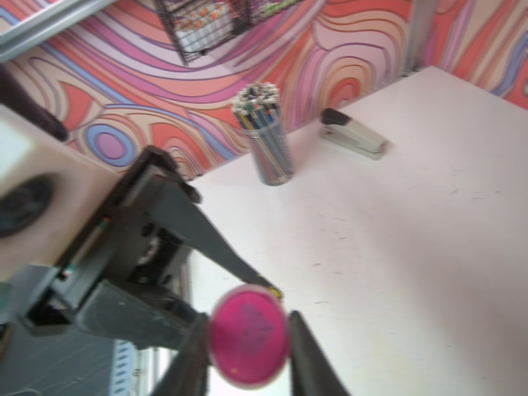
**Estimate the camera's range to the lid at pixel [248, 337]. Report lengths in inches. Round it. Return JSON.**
{"value_in": 3}

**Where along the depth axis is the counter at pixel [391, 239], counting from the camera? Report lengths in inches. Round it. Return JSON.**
{"value_in": 15}

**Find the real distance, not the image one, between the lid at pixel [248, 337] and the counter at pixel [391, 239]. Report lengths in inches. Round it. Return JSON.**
{"value_in": 14}

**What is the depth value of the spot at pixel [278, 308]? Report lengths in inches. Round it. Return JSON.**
{"value_in": 3}

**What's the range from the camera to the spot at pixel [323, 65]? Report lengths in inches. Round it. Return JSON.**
{"value_in": 23}

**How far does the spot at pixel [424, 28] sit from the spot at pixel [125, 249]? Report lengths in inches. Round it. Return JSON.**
{"value_in": 30}

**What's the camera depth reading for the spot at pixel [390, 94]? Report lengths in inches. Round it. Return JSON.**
{"value_in": 22}

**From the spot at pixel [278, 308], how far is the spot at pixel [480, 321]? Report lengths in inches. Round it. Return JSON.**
{"value_in": 14}

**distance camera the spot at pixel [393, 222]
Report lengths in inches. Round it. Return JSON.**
{"value_in": 15}

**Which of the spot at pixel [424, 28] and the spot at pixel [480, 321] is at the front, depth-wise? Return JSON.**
{"value": "spot at pixel [480, 321]"}

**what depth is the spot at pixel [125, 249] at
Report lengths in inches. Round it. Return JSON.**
{"value_in": 4}

